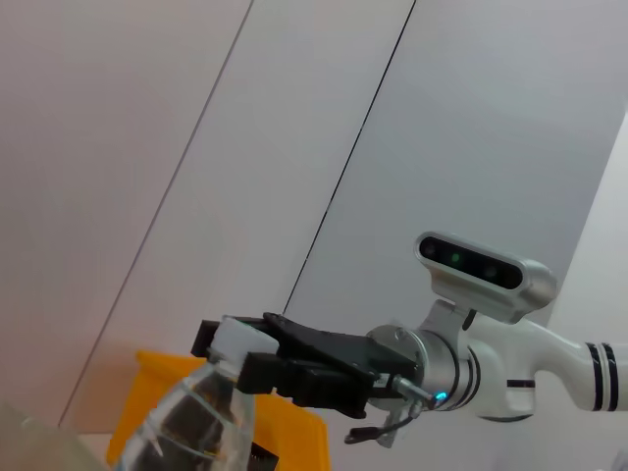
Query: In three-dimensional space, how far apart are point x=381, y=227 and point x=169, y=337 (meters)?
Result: 0.409
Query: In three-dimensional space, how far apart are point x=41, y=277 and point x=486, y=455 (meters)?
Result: 0.663
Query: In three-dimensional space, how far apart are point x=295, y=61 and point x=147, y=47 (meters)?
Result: 0.265
